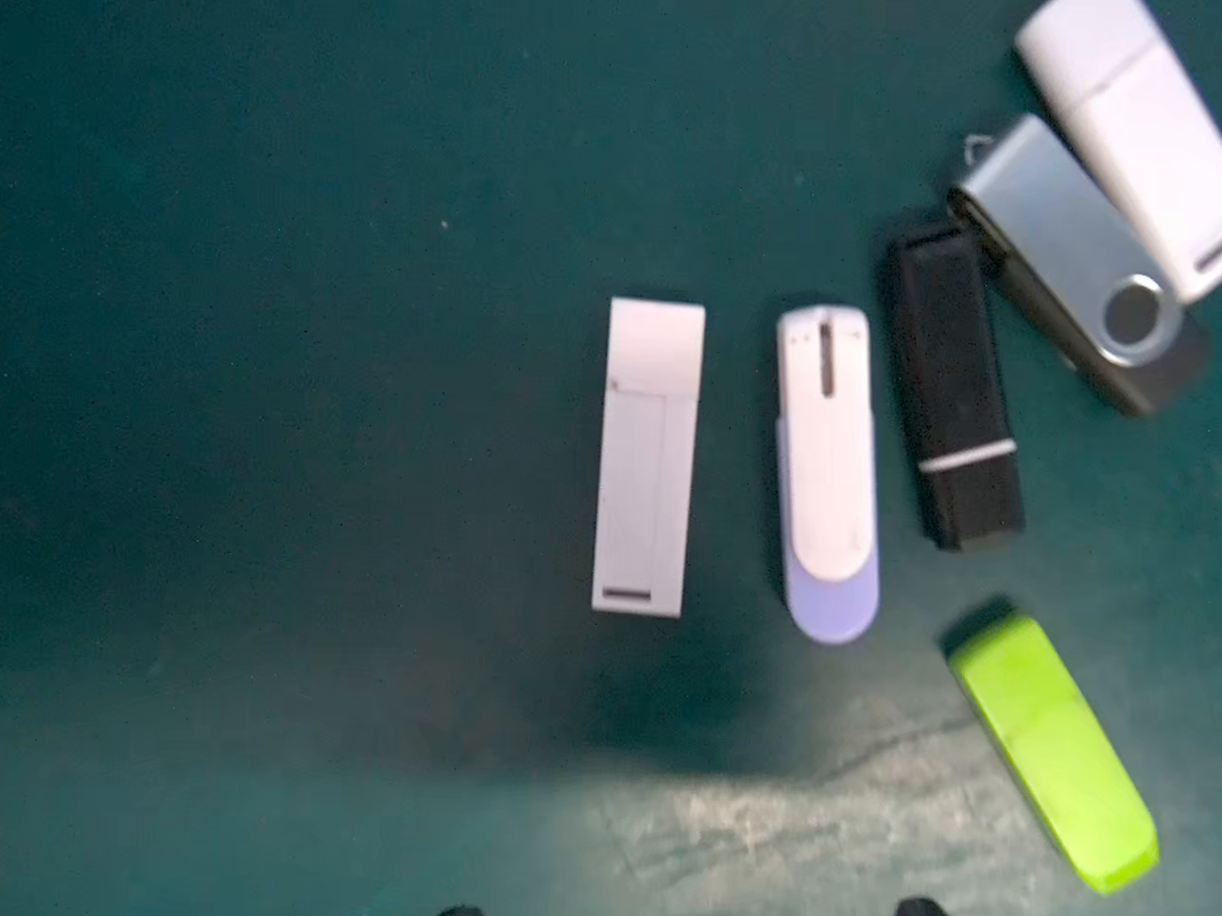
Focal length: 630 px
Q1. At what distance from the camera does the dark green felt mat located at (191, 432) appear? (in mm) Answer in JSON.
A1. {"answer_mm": 131}

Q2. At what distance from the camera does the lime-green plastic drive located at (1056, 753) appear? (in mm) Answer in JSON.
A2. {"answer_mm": 131}

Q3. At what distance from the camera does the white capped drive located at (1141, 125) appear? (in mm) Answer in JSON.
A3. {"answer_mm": 116}

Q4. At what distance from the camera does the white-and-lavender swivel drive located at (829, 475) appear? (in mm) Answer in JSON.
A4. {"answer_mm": 124}

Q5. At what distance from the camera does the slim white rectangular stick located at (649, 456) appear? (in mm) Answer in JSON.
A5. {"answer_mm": 127}

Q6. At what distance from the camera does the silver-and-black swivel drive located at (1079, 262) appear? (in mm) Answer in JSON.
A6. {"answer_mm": 117}

